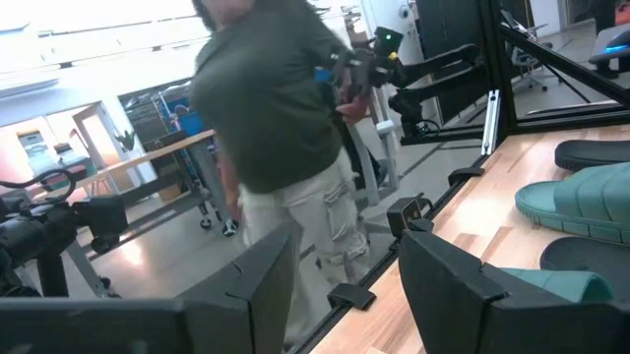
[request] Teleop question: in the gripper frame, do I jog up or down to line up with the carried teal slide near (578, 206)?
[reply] Go down.
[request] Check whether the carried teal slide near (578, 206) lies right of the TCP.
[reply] yes
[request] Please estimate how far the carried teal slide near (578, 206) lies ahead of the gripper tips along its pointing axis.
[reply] 21.9 centimeters or so.
